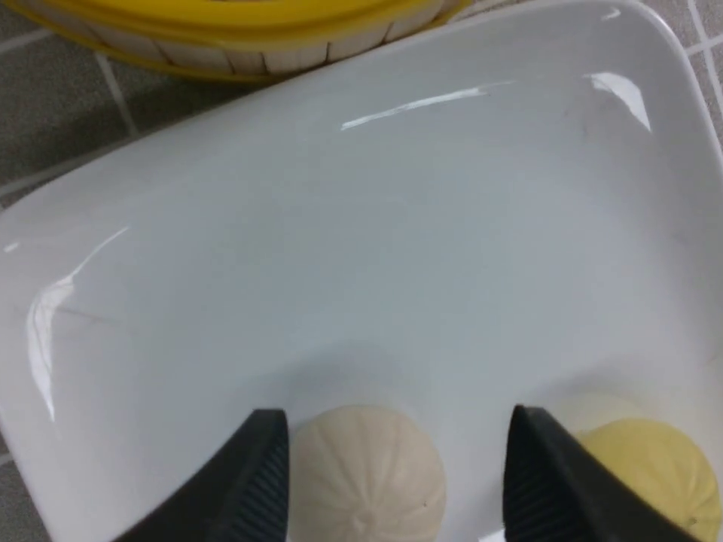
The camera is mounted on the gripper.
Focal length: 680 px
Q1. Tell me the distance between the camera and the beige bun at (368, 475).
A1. 0.224 meters

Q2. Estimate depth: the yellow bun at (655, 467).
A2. 0.211 meters

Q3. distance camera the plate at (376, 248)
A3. 0.226 meters

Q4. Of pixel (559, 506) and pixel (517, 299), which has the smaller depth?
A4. pixel (559, 506)

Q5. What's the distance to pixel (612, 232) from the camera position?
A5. 0.242 meters

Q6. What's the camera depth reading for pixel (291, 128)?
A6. 0.214 meters

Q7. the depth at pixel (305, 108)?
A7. 0.212 meters

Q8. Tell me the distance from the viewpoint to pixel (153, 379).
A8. 0.221 meters

